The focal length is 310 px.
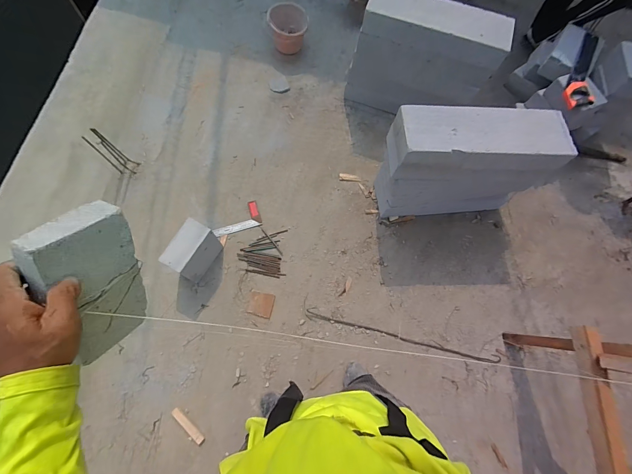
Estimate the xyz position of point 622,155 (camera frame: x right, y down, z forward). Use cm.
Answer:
(170.9, -45.5, 173.5)

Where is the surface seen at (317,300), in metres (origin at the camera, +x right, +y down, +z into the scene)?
(0.005, 0.276, 1.360)

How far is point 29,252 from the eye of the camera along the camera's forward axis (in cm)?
28.0

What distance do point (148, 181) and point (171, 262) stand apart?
0.592 m

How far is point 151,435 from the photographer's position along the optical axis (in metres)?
1.185

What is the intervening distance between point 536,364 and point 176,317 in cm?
151.9

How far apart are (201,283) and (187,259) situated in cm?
23.5

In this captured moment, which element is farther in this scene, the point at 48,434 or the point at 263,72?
the point at 263,72

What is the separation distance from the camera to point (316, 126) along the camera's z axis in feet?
5.559

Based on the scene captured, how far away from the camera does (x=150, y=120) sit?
1.605 m

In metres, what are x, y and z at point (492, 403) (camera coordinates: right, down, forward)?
(0.706, 0.666, 1.242)

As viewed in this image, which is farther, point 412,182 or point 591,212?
point 591,212

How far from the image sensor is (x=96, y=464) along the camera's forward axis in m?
1.176

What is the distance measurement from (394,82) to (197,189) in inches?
43.56

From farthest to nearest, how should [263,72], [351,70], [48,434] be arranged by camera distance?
[263,72]
[351,70]
[48,434]

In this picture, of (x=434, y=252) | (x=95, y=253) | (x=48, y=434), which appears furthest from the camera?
(x=434, y=252)

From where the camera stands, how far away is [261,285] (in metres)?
1.369

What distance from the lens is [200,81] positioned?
173.7 centimetres

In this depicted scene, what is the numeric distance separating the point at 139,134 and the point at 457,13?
158.3 cm

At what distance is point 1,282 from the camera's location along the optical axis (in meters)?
0.283

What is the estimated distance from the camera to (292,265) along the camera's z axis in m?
1.406

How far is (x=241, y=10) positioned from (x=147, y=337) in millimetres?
2022

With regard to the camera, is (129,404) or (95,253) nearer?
(95,253)
